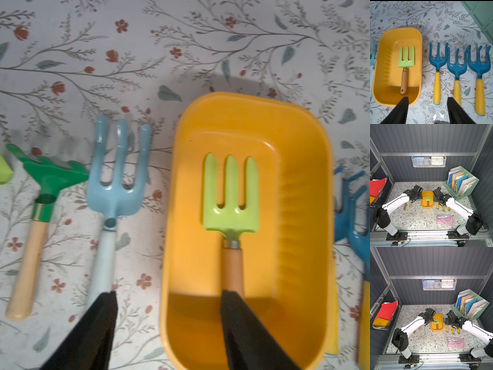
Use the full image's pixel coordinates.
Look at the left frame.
The sideways correction needed to align the end effector with the hand rake at [230, 192] is 79 mm right.
The gripper's remaining advance to be level with the pale-blue fork at [118, 179] is 152 mm.
From the hand's current position, the pale-blue fork at [118, 179] is to the left.
